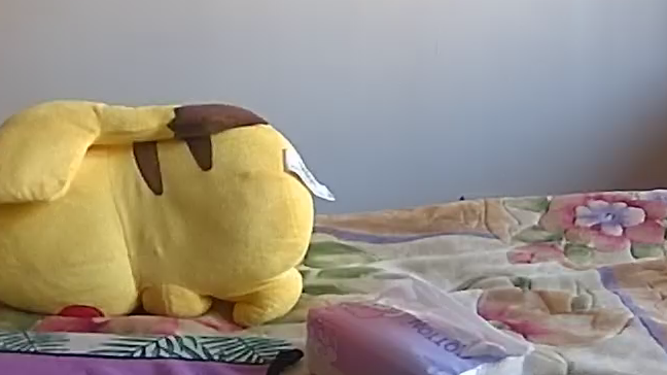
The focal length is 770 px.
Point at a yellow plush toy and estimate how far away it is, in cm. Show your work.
Position in the image: (167, 209)
Edges: (90, 103), (90, 305)
Apparent size = 305 - 103 = 202 px
Actual size ~ 20.7 cm
Distance from the camera = focal length * actual size / apparent size = 770 * 20.7 / 202 = 78.9 cm
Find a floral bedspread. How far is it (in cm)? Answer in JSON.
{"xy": [619, 302], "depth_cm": 73.9}
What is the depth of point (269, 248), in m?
0.743
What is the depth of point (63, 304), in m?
0.738
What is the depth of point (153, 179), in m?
0.760
